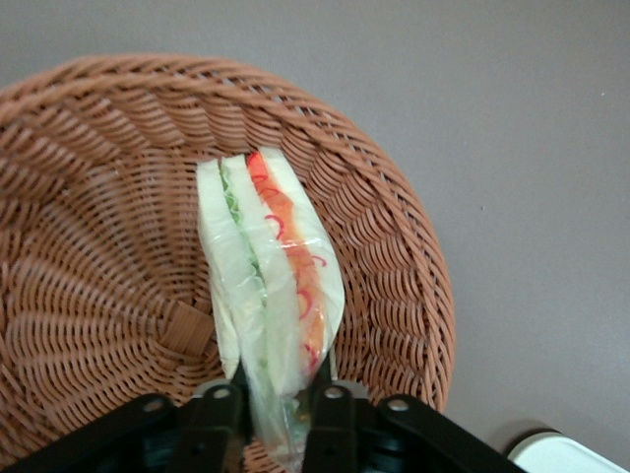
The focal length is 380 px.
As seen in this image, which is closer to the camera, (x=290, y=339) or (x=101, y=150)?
(x=290, y=339)

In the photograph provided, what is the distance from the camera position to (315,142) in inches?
7.45

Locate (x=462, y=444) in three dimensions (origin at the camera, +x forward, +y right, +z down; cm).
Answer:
(9.3, 3.5, 5.0)

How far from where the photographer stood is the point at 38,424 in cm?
23.1

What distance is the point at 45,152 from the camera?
19.6 cm

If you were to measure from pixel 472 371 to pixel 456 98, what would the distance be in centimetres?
19.1

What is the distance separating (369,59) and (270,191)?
0.426ft

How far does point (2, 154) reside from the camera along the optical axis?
0.606ft

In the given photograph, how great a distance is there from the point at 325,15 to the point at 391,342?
0.205 meters

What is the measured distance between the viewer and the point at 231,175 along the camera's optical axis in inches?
6.77

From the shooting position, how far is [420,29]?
0.242 m

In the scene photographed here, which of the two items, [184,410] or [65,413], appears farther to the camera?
[65,413]

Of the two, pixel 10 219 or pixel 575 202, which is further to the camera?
pixel 575 202

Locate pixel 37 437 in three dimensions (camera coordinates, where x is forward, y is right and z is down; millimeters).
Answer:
(231, -169, 118)

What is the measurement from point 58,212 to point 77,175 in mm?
25

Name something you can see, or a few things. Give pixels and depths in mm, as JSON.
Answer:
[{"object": "sandwich", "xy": [271, 267], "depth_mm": 149}]

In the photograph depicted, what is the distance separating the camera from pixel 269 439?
0.127 meters

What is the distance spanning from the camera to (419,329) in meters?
0.214
